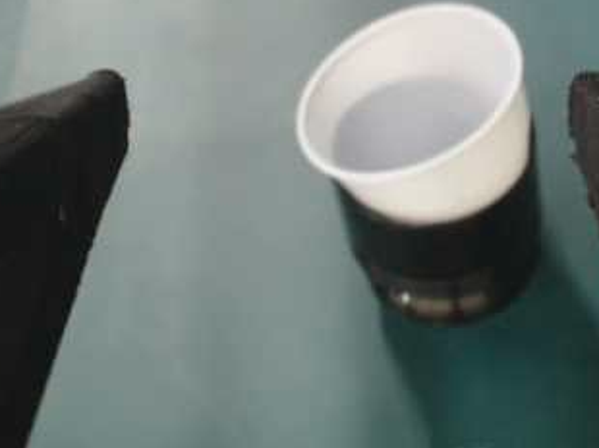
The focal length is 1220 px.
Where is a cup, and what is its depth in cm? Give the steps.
Pixel: (416, 109)
Edges: (399, 11), (439, 322)
Apparent size = √((439 − 399)² + (322 − 11)²) = 314 px
True size ≈ 11.1 cm
Distance = focal length × true size / apparent size = 1220 × 11.1 / 314 = 43.1 cm
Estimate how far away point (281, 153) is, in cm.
50.7
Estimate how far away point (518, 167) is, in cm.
39.9
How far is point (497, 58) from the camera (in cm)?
40.8
